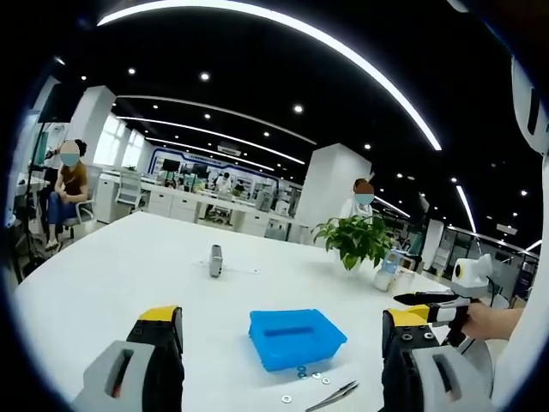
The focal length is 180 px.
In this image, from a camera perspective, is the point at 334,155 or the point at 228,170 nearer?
the point at 334,155

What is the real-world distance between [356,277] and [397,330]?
2.947ft

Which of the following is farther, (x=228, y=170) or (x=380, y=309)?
(x=228, y=170)

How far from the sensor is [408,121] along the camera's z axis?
72.80 inches

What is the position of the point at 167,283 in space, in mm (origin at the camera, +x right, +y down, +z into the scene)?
(-300, 157, 374)

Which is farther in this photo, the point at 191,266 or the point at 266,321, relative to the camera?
the point at 191,266

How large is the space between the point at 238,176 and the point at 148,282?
539.3 cm

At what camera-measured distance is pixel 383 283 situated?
735 mm

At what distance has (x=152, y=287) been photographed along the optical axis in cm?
32.5

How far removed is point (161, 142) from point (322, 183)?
5.777 metres

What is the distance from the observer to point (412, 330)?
66 millimetres

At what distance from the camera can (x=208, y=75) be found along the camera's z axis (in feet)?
6.404

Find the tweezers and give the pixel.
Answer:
(332, 396)

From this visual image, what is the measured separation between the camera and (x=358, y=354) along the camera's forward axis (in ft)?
0.981

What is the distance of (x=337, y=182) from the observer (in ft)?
10.099

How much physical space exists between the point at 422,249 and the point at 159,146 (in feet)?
24.859

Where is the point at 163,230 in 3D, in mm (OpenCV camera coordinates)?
(-583, 40, 727)

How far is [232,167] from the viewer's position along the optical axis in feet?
17.481
